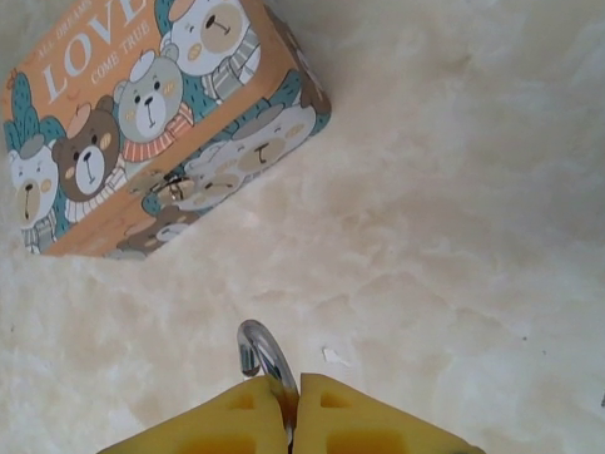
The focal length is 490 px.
What's the length of the vector from the spot at [589, 253] to the spot at [439, 24] in millimetres? Digits only.
Answer:
128
Not the pixel distance, the real one: how far is the spot at [223, 223] from the spot at [74, 252] in millimetres? Digits only.
Answer:
85
The spot at [457, 319] is how far from the spot at [418, 134] in millimetres? Digits only.
Answer:
88
Along the camera's depth axis, how much farther is the spot at [113, 220] than the spot at [589, 253] in millimetres? Digits only.
Answer:
55
At what distance from the camera does the spot at [457, 319] appear in millimetres? Digits only.
Answer:
220
